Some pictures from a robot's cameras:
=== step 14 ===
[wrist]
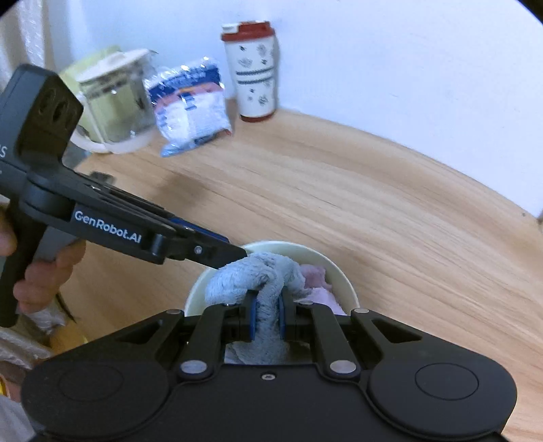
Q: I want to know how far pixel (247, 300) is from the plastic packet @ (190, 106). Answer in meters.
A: about 0.365 meters
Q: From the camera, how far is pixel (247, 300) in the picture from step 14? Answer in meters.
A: about 0.110 meters
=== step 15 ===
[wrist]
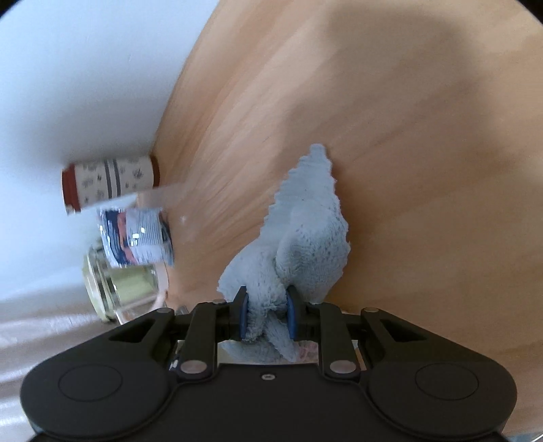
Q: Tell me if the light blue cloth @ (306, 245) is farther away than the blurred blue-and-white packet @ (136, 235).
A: no
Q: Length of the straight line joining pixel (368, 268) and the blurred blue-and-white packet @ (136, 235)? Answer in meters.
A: about 0.419 meters
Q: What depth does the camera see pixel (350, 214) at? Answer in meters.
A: about 0.155 meters
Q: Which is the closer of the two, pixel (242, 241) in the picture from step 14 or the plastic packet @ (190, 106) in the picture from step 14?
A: pixel (242, 241) in the picture from step 14
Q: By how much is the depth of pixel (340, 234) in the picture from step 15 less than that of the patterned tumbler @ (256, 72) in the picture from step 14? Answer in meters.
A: 0.220 meters
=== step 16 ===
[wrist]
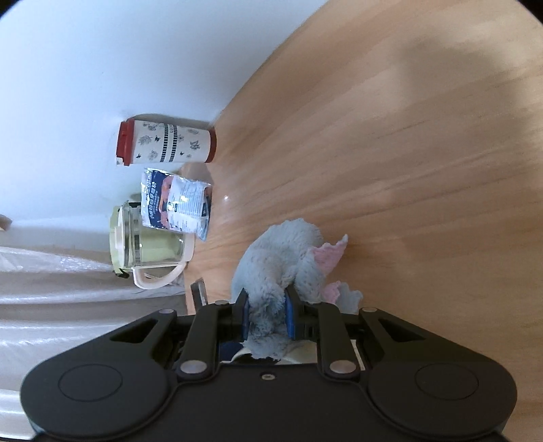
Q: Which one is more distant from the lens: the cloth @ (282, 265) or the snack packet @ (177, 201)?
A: the snack packet
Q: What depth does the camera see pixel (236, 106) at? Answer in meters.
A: about 0.373 meters
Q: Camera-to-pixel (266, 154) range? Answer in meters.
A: about 0.303 meters
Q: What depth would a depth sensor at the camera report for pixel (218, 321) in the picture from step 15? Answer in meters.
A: about 0.089 meters
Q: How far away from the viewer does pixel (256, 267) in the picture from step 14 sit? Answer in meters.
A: about 0.126 meters
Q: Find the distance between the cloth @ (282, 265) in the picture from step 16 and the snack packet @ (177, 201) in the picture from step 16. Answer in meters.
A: about 0.378 meters
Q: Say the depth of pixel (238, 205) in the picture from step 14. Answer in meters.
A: about 0.312 meters
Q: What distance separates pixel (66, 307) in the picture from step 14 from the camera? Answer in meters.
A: about 0.246 meters
